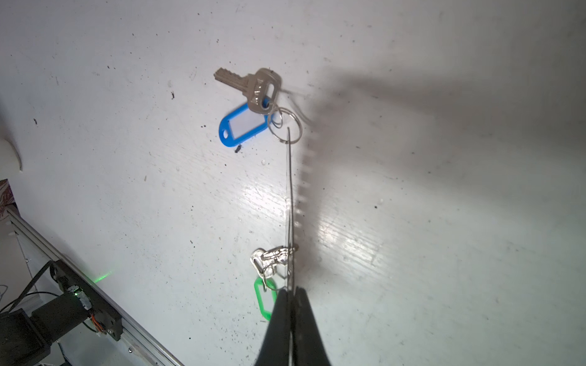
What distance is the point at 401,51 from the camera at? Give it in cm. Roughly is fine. 10 cm.
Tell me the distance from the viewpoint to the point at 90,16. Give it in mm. 188 mm from the camera.
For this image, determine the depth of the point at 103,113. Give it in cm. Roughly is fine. About 22 cm.
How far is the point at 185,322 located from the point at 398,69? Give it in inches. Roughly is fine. 14 in
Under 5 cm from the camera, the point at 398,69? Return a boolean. false
